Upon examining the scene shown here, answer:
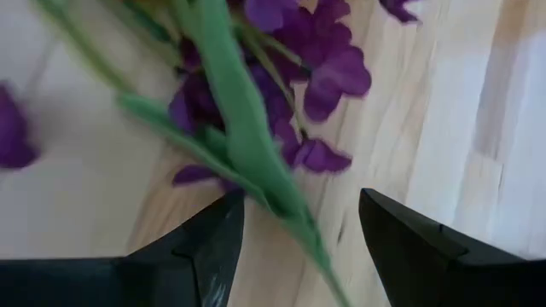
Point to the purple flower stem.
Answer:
(257, 145)

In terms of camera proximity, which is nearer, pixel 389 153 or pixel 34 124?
pixel 34 124

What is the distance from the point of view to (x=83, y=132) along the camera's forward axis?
0.329 ft

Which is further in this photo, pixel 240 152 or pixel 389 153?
pixel 389 153

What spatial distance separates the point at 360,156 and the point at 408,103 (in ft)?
0.15

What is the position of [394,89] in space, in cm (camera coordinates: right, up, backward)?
(6.8, 3.7, -15.7)

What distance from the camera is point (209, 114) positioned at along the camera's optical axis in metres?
0.11

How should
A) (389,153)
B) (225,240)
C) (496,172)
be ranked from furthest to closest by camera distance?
(496,172) > (389,153) > (225,240)

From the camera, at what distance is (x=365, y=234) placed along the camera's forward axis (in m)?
0.10

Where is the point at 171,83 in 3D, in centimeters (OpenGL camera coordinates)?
(-4.3, 2.9, -11.2)

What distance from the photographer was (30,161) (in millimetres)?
94

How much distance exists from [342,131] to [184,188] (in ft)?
0.27

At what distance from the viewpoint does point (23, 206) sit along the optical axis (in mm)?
94

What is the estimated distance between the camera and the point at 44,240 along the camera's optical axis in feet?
0.32

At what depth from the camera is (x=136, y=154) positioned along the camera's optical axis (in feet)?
0.35

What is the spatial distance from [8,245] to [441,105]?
0.22 meters

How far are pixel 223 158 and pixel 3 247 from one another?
3.11 inches

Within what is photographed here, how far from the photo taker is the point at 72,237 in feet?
0.33
